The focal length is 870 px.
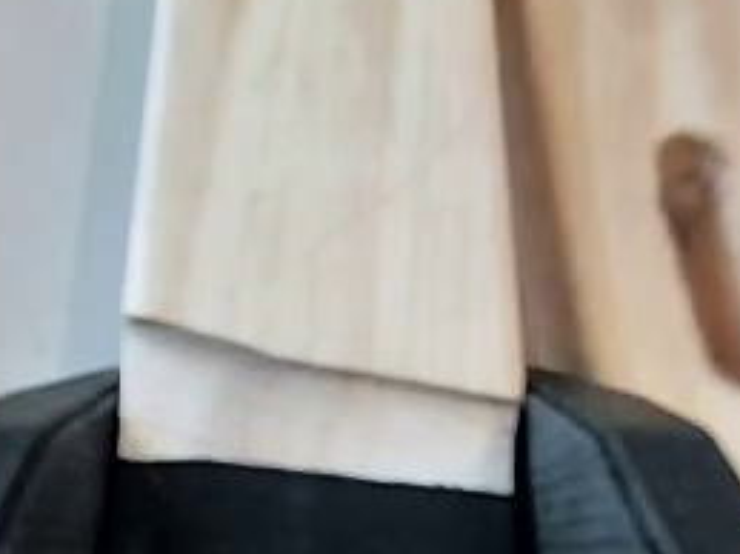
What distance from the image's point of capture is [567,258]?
0.373 feet

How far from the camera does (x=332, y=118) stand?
9.8 cm

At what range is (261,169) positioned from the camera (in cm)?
9.4

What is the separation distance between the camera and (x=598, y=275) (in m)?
0.112

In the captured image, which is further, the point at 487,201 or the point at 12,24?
the point at 12,24

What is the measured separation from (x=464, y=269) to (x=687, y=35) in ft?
0.211

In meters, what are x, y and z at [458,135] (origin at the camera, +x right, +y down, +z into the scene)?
(0.010, -0.016, 0.100)

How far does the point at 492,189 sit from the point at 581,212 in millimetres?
24

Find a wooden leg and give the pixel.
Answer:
(330,67)

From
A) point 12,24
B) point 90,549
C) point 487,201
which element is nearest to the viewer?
point 90,549

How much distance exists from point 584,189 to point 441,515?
0.181ft

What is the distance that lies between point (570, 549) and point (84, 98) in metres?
0.093

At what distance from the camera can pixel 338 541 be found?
0.078 metres

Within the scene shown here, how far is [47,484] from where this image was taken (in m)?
0.067

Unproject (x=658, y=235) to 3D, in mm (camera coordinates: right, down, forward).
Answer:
(37, -5, 118)

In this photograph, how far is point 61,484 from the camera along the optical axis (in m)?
0.070

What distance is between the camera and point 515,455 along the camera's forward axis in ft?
0.283

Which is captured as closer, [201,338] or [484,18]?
[201,338]
